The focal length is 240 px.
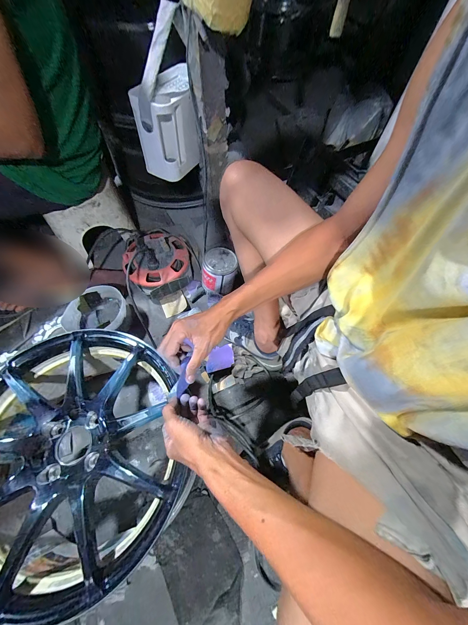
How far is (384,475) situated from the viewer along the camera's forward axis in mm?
292

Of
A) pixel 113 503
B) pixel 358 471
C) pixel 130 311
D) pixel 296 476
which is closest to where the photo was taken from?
pixel 358 471

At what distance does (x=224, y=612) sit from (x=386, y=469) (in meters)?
0.47

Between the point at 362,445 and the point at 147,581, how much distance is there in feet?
1.71

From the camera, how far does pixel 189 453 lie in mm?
309

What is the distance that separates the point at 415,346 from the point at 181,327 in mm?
310

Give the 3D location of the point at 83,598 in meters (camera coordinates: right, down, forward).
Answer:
(-0.207, 0.393, 0.333)

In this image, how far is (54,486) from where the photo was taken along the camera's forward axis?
0.40 m

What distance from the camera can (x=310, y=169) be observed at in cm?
67.0

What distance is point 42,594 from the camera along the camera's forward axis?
35.1 centimetres

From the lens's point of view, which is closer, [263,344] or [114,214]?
[263,344]

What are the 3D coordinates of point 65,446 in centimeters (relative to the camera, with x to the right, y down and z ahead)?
(-39.9, 31.7, 57.5)

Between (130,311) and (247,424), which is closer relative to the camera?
(247,424)

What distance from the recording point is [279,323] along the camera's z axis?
616mm

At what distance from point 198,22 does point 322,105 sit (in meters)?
0.93

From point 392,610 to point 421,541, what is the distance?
9.8 cm

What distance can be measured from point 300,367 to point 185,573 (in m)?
0.48

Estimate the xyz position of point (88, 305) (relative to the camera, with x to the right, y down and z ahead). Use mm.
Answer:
(-421, -21, 701)

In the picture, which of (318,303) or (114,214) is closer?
(318,303)

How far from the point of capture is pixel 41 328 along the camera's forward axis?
0.70 meters

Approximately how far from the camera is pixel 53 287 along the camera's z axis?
3.189 ft

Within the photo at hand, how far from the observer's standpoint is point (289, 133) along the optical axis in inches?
43.25

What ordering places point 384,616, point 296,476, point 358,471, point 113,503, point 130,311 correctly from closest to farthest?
point 384,616, point 358,471, point 296,476, point 113,503, point 130,311
